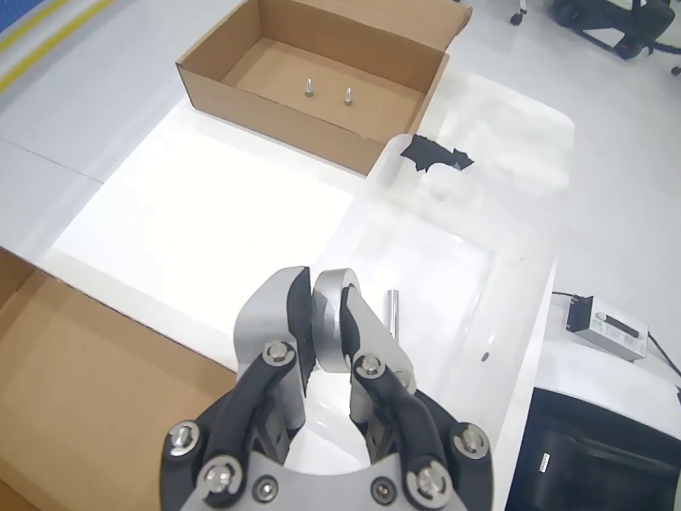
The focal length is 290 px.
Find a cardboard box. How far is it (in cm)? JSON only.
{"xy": [377, 37], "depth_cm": 40.5}
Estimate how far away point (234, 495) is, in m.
0.058
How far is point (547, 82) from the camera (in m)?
1.506
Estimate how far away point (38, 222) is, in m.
1.003
